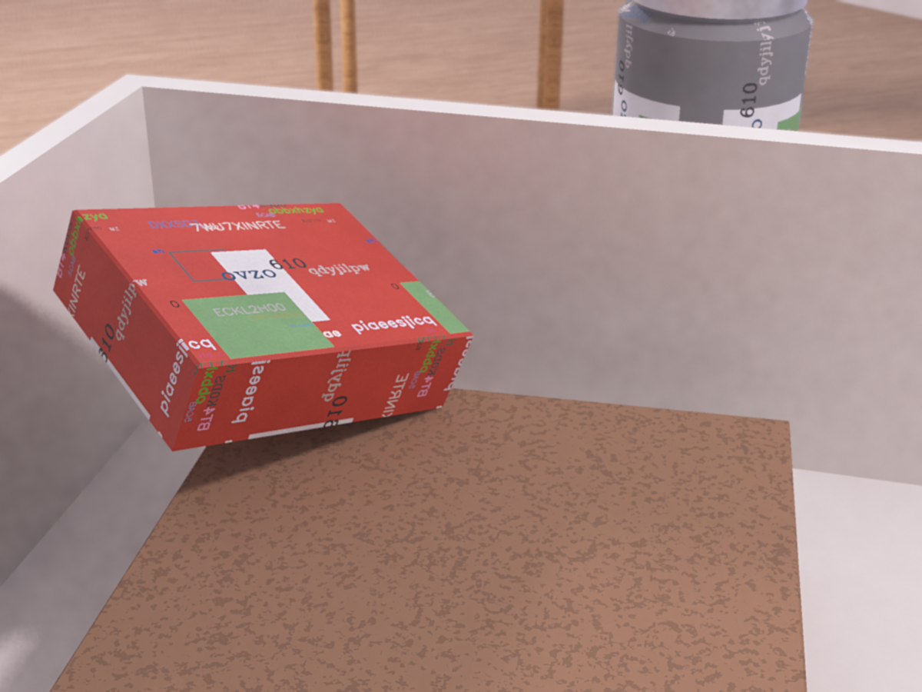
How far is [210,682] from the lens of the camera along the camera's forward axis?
0.985ft

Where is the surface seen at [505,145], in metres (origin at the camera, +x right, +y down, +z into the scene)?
(0.015, -0.065, 0.439)

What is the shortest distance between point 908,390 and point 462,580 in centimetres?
19.0

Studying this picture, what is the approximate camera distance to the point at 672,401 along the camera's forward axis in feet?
1.536

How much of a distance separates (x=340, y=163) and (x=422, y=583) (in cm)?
17.5

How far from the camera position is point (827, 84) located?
3017 mm

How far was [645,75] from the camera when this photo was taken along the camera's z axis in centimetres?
48.9

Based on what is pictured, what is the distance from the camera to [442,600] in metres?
0.326

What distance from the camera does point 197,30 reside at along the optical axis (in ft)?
11.029

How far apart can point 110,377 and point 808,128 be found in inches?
97.72

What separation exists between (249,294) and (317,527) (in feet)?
0.214

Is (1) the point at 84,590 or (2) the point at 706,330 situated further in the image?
(2) the point at 706,330

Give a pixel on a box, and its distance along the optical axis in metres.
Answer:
(255, 318), 0.356 metres

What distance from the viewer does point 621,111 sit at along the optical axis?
0.507 meters

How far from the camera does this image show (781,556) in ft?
1.122

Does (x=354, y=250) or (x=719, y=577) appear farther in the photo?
(x=354, y=250)

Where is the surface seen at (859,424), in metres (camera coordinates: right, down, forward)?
(0.134, 0.026, 0.455)

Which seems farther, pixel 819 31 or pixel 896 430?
pixel 819 31
